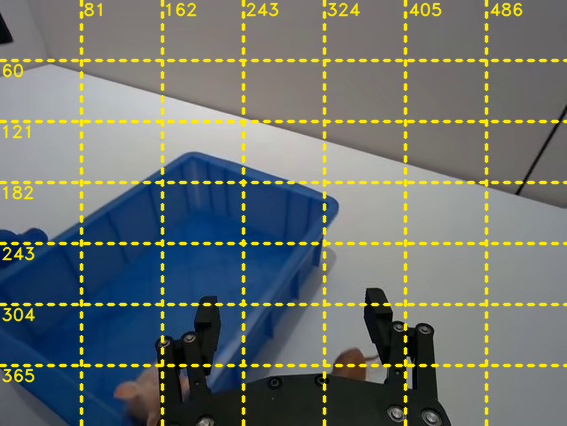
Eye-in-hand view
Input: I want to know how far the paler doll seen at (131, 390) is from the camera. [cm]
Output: 16.9
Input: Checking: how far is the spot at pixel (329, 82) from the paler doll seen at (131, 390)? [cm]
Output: 46.9
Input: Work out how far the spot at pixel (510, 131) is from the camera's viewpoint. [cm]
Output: 44.1
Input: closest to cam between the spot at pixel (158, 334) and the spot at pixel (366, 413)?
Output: spot at pixel (366, 413)
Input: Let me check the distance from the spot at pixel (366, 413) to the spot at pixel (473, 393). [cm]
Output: 21.4
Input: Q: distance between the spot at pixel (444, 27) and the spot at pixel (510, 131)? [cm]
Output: 15.6
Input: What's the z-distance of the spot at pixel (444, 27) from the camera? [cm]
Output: 41.3
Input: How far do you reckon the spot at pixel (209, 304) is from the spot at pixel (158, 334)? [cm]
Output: 14.7
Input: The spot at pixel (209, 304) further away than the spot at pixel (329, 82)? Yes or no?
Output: no
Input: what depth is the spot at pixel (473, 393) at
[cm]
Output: 26.1
